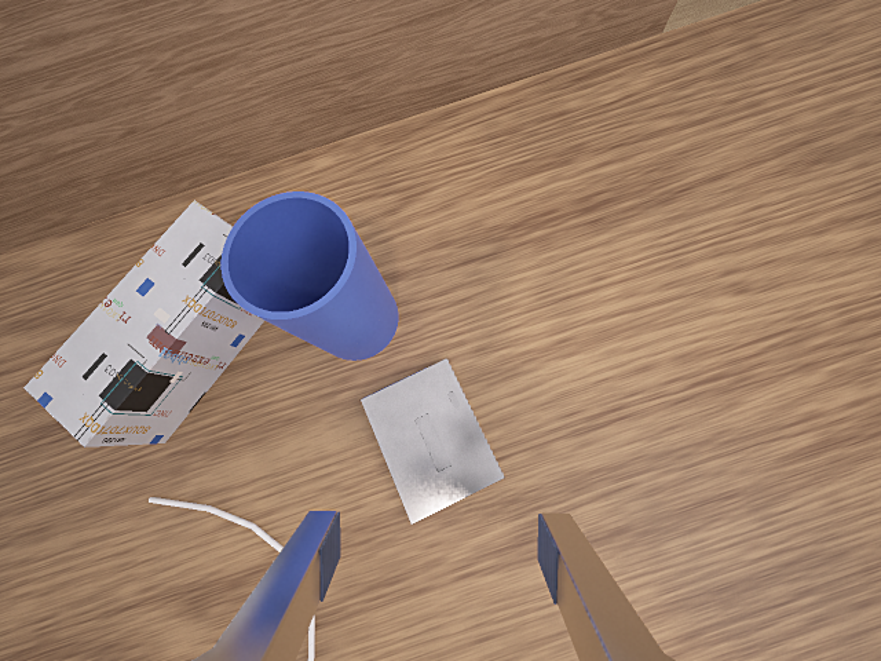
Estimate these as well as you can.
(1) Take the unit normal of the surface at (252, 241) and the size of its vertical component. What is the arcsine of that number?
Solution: ~0 degrees
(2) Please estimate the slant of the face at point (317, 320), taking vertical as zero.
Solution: ~0 degrees
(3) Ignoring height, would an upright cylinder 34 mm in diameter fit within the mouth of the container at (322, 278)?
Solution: yes
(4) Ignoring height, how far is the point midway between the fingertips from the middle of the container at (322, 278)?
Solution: ~129 mm
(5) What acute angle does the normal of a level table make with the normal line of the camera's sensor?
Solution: ~15 degrees
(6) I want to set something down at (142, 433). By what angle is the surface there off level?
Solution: ~90 degrees
